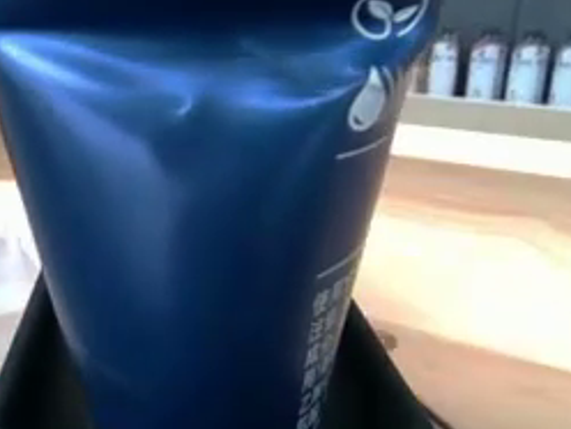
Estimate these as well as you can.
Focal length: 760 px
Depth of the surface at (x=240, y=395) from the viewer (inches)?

2.6

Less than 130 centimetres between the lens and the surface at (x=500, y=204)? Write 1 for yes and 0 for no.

1

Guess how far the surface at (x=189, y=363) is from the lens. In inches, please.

2.5

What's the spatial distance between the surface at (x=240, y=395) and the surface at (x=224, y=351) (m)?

0.005

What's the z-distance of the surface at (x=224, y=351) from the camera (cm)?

6.3

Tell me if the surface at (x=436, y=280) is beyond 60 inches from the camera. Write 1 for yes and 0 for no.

0

